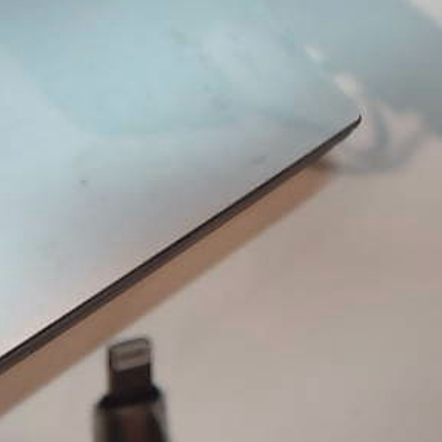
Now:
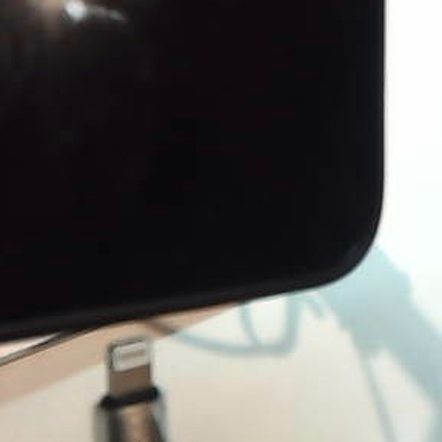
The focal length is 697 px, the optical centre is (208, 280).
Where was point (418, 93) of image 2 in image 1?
out of view
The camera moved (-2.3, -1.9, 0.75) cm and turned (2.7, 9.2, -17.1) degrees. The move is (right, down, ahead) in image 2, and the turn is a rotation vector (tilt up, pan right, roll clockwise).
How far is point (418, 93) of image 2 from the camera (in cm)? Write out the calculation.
Match in image 1: out of view, so can't triangulate
Depth by eye ≈ 39.8 cm
